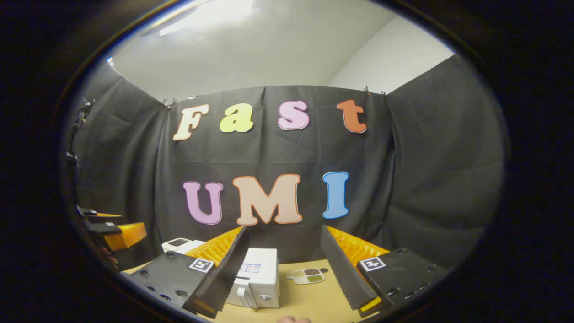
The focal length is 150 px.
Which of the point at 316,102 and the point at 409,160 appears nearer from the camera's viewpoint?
the point at 409,160

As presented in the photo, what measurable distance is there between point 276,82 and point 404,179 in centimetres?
251.9

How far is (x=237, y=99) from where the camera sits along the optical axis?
89.5 cm

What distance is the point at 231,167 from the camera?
31.16 inches

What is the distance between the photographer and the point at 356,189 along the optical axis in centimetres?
82.3

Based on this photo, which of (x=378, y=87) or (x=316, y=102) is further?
(x=378, y=87)

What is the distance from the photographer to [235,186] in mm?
773

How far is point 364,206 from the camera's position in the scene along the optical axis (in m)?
0.788

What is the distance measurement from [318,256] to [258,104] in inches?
46.92

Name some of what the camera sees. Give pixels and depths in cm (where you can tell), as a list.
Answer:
- food tray [307,275]: 54.7 cm
- white microwave [258,277]

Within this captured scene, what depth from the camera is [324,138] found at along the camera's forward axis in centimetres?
86.3

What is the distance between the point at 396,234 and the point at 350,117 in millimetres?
952

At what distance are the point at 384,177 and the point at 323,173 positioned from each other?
0.460 m

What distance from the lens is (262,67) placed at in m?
1.811

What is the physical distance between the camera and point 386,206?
80.3 cm

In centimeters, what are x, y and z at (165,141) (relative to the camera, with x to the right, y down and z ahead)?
(-83.4, -16.8, 74.3)

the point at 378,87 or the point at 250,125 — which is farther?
the point at 378,87

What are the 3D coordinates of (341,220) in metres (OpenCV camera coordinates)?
(0.335, 0.410, 0.785)
